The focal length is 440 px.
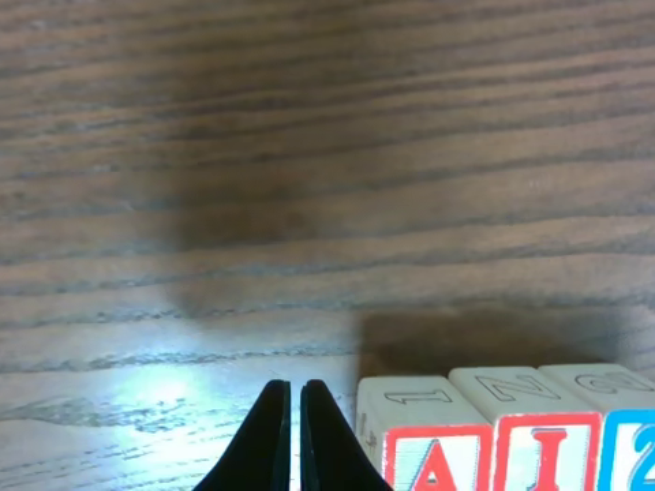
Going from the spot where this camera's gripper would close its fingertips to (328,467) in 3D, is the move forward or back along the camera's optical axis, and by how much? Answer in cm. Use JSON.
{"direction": "back", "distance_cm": 3.6}

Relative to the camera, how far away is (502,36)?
136mm

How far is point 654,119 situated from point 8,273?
0.667 ft

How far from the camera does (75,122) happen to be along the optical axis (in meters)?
0.12

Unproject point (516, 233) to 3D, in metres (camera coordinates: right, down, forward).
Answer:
(0.060, -0.004, 0.145)

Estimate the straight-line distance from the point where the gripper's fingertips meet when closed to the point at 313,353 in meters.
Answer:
0.04

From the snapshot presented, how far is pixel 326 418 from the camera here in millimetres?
74

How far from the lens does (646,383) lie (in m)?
0.14

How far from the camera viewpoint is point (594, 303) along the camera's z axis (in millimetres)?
153

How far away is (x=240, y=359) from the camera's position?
0.14 meters

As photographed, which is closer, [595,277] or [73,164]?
[73,164]

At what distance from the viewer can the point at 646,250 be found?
15.4cm

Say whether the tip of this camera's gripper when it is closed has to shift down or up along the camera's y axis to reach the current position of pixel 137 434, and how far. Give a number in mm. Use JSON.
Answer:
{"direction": "down", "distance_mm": 25}

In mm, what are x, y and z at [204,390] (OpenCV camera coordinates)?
(-39, 45, 135)

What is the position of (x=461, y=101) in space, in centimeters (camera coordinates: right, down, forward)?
(4.0, -4.3, 13.7)

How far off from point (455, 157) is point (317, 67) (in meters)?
0.05

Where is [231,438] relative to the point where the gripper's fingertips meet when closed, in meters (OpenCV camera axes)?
(-0.022, 0.028, 0.044)

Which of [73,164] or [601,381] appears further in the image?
[601,381]

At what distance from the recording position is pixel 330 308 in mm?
138

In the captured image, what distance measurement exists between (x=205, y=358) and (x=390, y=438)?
5.9cm

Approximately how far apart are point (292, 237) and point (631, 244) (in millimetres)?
112

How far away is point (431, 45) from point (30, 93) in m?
0.12

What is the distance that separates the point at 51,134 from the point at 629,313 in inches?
7.51

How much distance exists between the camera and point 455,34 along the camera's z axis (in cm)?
13.4
